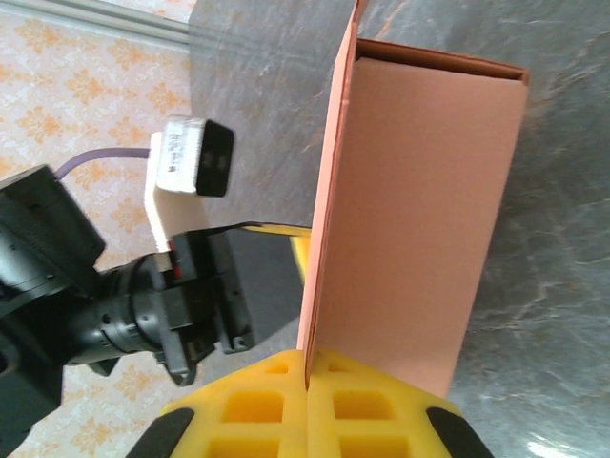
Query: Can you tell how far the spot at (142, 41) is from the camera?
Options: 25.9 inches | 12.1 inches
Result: 25.9 inches
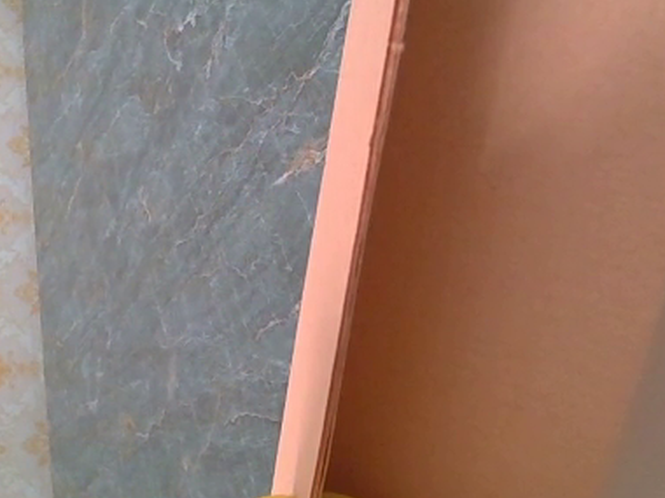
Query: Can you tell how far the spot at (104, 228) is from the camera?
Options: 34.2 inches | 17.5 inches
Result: 17.5 inches
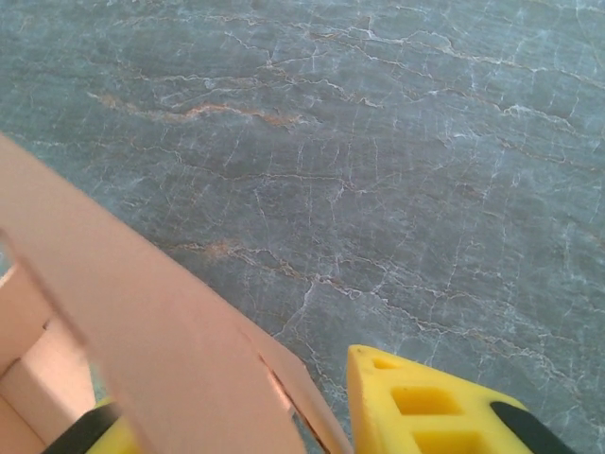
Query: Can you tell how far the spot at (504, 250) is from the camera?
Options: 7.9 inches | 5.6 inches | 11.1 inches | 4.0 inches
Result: 7.9 inches
